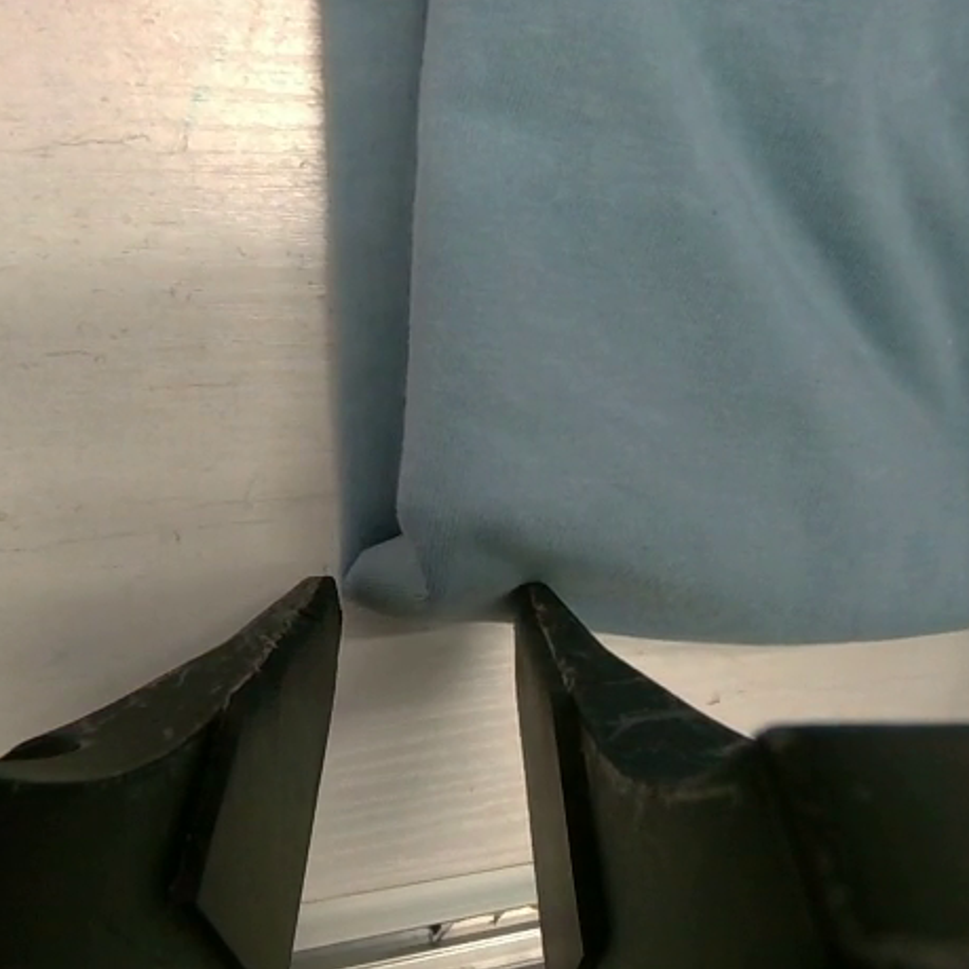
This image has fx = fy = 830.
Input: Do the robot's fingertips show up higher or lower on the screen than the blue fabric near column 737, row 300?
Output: lower
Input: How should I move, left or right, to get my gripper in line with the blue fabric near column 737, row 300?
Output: right
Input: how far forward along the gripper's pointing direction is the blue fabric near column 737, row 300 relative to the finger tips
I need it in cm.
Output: about 4 cm
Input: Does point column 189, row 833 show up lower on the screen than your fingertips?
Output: yes
